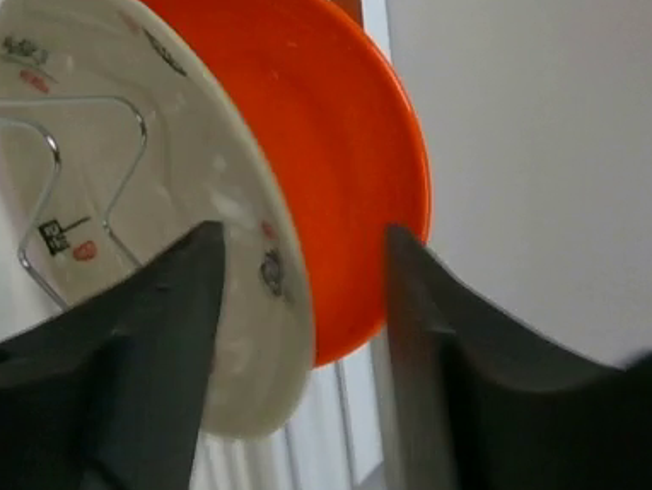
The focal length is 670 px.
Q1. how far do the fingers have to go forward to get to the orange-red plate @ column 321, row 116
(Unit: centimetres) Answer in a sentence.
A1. To be level with the orange-red plate @ column 321, row 116, the gripper must still advance 6.6 cm.

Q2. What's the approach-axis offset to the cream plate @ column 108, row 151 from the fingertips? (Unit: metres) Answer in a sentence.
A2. The forward distance from the fingertips along the gripper's axis to the cream plate @ column 108, row 151 is 0.046 m.

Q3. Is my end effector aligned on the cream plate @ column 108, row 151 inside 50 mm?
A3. no

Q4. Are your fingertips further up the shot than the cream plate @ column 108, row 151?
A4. No.

